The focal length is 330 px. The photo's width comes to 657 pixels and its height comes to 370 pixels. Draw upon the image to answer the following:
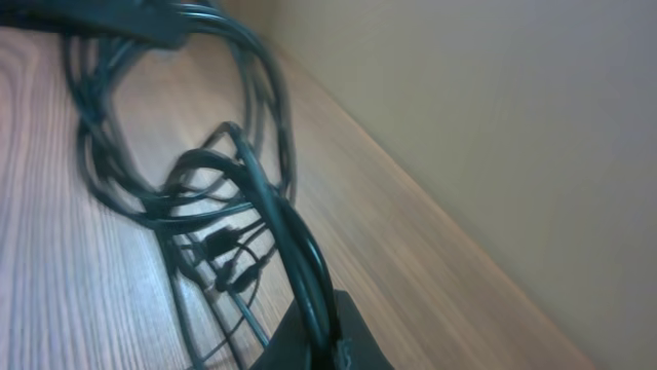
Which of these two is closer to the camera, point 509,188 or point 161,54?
point 509,188

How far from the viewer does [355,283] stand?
44.4 cm

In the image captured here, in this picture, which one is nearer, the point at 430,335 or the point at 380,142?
the point at 430,335

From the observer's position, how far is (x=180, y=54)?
755mm

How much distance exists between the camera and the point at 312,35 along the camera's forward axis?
832mm

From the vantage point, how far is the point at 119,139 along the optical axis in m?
0.508

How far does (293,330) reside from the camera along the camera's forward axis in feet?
0.222

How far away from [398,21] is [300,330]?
0.672 metres

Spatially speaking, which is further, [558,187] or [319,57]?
[319,57]

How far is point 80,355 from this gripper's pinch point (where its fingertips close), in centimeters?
32.8

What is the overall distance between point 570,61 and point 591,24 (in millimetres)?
45

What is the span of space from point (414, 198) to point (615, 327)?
33.1 cm

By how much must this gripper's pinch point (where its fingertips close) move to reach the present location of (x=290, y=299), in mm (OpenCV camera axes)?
(-42, 104, 307)

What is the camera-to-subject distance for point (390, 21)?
64.4 cm

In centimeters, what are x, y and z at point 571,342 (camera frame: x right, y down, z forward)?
(35.8, 23.0, 47.8)

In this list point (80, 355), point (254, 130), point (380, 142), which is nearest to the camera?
point (80, 355)

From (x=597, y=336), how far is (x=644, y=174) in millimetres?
238

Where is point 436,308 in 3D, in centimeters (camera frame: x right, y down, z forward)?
(15.3, 17.0, 45.3)

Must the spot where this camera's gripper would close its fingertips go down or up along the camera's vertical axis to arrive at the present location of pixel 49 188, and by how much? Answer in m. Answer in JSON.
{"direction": "up", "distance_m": 0.029}

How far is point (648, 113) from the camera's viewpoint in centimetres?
38.7

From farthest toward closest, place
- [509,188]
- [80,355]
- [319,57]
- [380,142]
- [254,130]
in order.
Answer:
1. [319,57]
2. [380,142]
3. [254,130]
4. [509,188]
5. [80,355]

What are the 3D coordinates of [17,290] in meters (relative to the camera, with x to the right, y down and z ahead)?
(-0.302, 0.104, 0.324)

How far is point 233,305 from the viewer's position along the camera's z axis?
0.375 m

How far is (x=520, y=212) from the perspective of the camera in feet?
1.713

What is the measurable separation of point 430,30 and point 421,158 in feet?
0.761

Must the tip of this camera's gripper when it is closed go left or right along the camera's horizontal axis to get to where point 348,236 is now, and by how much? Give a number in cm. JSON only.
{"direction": "right", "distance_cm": 3.5}

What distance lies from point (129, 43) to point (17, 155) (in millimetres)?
437
